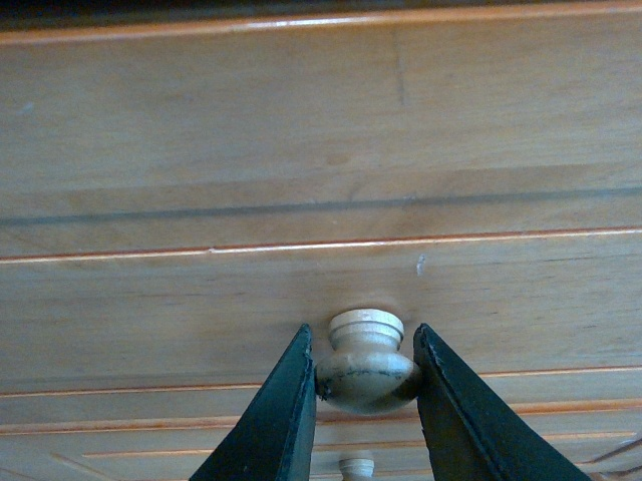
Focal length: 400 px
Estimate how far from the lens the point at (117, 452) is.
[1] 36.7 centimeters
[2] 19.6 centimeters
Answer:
2
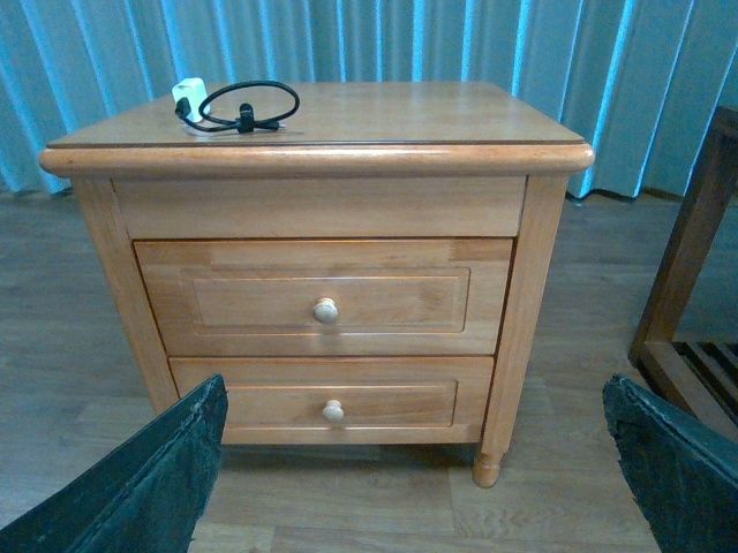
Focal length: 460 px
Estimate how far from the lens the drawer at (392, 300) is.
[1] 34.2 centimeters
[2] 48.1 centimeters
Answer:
2
